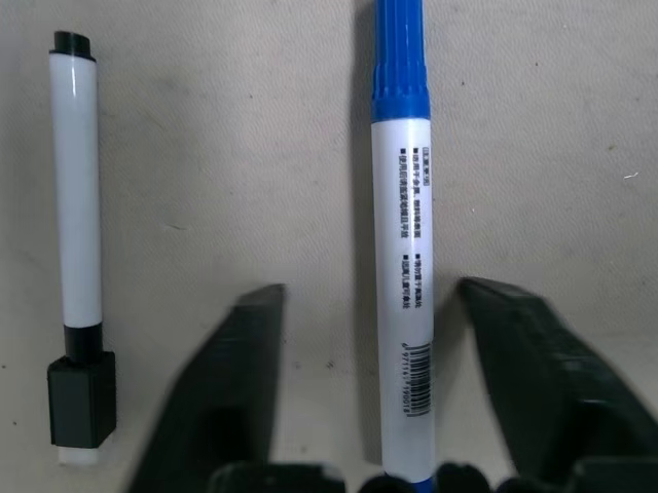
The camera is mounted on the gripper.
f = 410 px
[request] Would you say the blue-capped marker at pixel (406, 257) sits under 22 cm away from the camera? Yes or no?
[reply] Yes
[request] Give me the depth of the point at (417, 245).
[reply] Seen from the camera, the point at (417, 245) lies at a depth of 9.6 cm.
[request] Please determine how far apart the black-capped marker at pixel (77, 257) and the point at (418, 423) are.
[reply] A straight line from the black-capped marker at pixel (77, 257) to the point at (418, 423) would be 9.8 cm long.
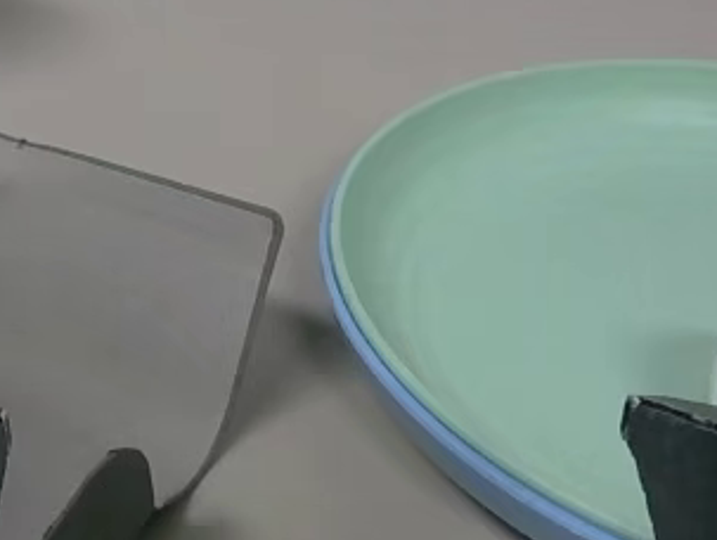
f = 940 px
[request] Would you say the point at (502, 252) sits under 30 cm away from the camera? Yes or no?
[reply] Yes
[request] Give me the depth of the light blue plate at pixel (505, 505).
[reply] Seen from the camera, the light blue plate at pixel (505, 505) lies at a depth of 16.1 cm.
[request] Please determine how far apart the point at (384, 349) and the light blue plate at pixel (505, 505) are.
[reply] A straight line from the point at (384, 349) to the light blue plate at pixel (505, 505) would be 3.4 cm long.
